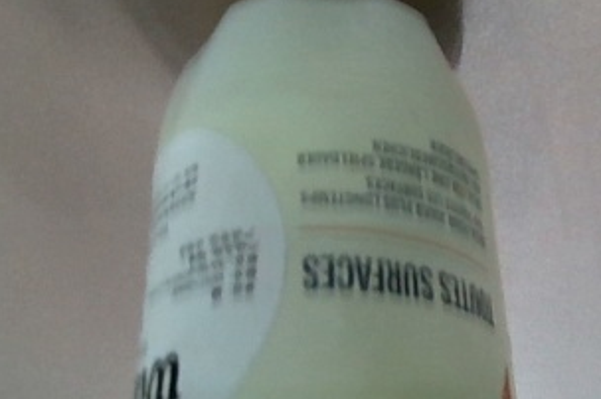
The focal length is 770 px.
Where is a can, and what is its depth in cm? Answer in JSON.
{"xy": [325, 295], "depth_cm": 12.2}
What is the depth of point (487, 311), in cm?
13.8
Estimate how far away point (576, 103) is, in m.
0.21
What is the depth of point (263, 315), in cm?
12.1
